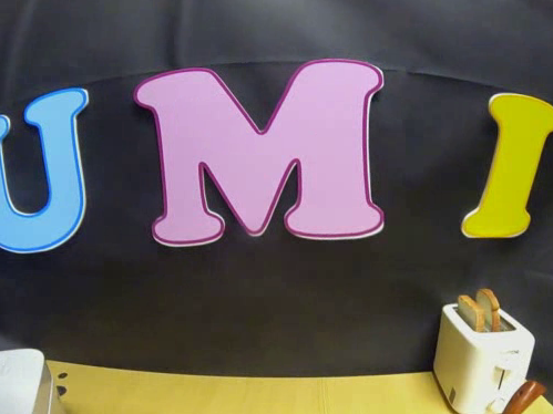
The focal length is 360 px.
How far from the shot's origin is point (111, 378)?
2.009 feet

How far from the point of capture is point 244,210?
52.5 centimetres

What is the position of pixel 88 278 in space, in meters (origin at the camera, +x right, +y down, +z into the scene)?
(-0.337, 0.130, 0.560)

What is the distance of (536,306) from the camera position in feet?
1.842

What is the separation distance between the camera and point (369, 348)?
1.985 ft

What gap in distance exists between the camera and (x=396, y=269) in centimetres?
56.8

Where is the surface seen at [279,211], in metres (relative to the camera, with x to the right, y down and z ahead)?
(0.005, 0.008, 0.528)

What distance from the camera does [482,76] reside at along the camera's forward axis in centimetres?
47.8

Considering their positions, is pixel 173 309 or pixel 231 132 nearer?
pixel 231 132

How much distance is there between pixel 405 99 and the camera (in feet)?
1.618

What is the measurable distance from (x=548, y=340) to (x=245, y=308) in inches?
25.62

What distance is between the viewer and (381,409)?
506 mm

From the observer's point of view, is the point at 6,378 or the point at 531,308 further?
the point at 531,308

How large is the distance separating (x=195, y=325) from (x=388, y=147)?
470 mm

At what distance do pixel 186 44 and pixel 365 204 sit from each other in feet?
1.256

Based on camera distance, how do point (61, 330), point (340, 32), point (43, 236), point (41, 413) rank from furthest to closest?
1. point (61, 330)
2. point (43, 236)
3. point (340, 32)
4. point (41, 413)

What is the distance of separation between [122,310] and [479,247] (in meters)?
0.660
